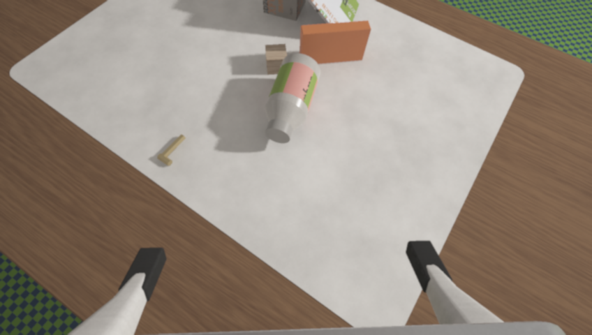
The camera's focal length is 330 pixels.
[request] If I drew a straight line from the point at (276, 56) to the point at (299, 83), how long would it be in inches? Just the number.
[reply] 2.9
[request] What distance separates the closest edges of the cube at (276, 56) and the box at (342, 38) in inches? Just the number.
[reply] 0.8
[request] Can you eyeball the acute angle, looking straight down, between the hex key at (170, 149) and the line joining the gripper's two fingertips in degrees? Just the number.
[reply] 54
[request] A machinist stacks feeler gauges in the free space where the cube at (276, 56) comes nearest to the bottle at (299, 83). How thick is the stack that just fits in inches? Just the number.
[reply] 0.3
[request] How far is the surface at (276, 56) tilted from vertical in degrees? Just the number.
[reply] 88
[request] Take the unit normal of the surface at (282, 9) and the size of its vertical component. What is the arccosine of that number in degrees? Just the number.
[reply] 90
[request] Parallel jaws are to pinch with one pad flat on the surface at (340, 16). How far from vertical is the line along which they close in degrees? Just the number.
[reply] 44
